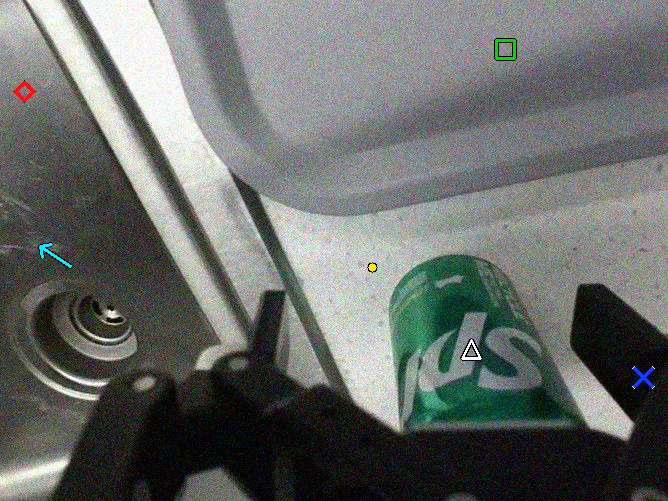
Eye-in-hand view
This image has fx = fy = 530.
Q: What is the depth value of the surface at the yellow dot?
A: Roughly 9.5 inches.
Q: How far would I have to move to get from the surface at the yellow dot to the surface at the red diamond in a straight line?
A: Roughly 10.3 inches.
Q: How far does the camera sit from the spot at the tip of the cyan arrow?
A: Roughly 15.5 inches.
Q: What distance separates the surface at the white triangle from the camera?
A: Roughly 6.7 inches.
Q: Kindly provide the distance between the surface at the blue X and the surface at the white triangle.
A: Roughly 2.1 inches.
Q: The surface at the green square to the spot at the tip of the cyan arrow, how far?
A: Roughly 13.8 inches.
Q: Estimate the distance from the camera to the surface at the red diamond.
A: Roughly 13.4 inches.
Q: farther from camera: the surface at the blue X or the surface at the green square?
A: The surface at the green square.
